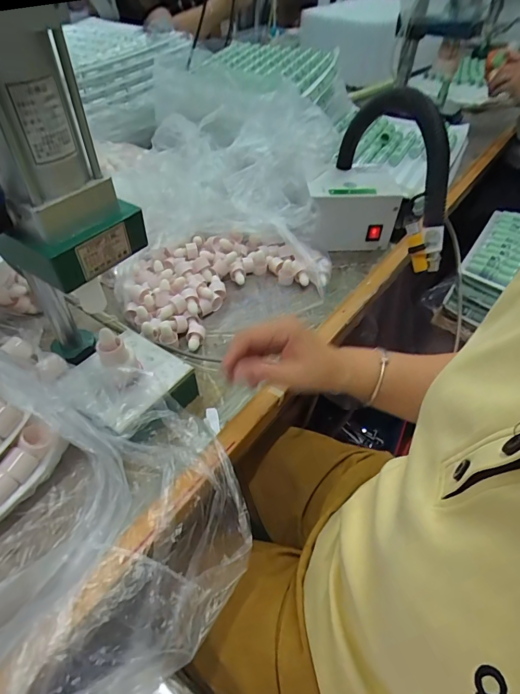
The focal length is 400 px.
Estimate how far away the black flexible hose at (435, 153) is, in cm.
59.1
